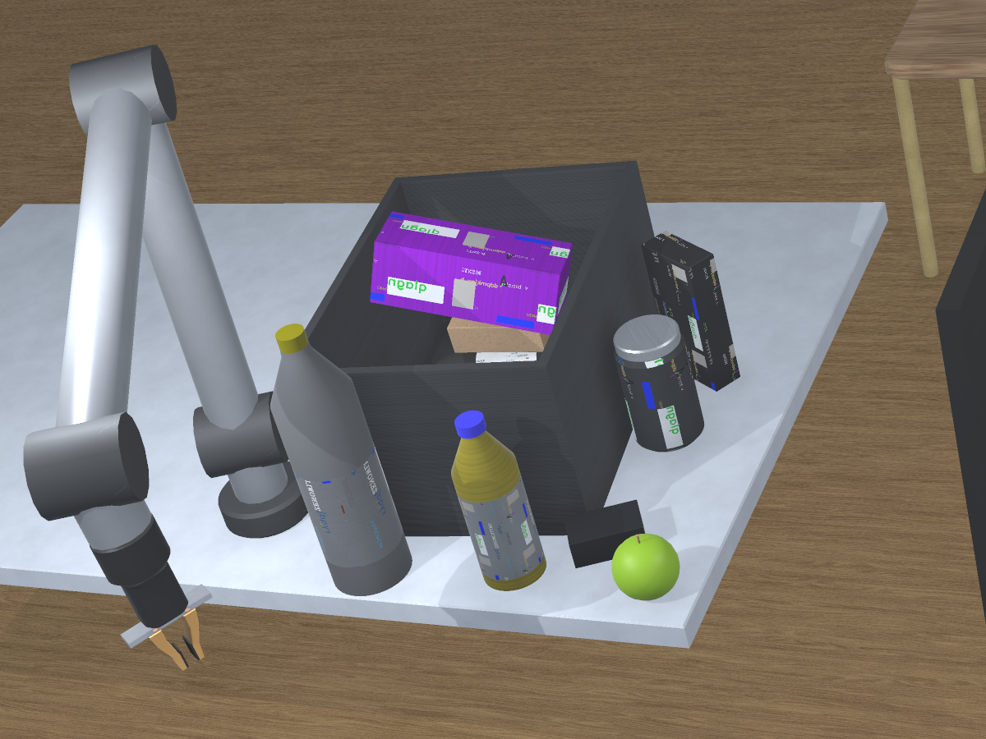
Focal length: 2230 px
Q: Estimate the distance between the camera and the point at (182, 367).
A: 2.84 meters
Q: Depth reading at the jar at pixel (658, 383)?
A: 2.38 meters
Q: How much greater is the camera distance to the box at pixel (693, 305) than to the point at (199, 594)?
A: 0.40 meters
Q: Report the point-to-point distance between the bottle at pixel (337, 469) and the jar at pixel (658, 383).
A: 0.36 meters
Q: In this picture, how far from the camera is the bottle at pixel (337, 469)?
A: 2.27 meters
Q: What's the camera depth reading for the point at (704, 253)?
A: 2.44 meters
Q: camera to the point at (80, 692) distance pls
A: 3.85 meters
